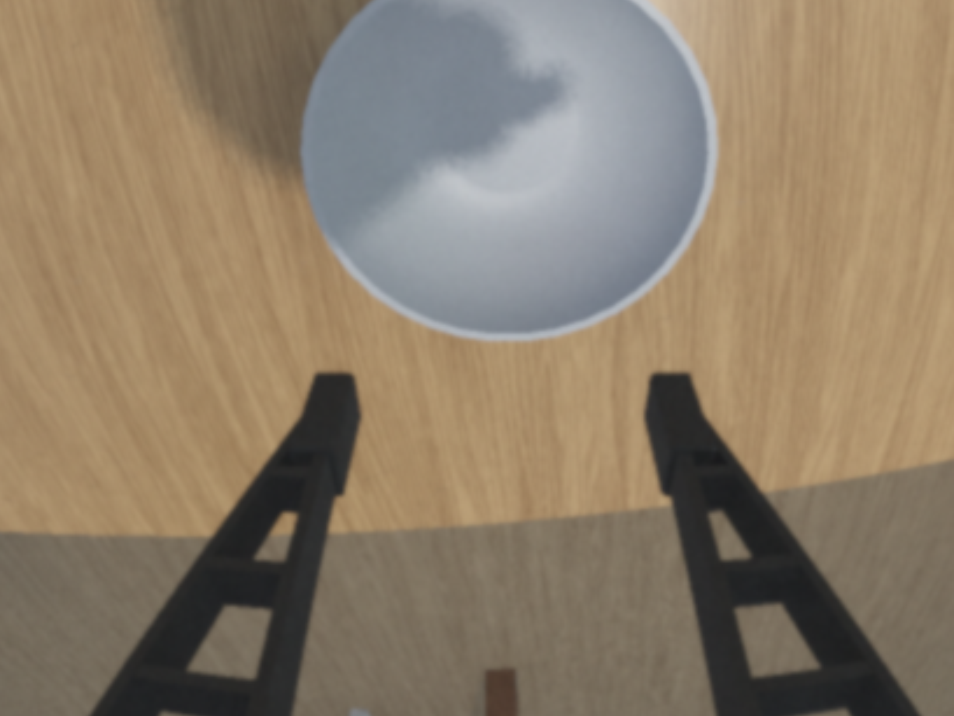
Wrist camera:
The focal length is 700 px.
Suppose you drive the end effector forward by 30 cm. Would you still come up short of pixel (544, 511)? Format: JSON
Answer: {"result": false}
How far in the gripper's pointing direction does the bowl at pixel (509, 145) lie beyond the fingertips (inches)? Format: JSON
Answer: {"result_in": 5.9}
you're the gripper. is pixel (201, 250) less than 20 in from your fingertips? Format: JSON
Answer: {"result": true}
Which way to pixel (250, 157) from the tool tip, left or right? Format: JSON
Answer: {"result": "left"}
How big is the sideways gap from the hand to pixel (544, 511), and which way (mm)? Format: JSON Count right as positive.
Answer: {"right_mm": 21}
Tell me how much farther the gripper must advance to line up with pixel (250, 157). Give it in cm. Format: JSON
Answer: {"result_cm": 15.3}
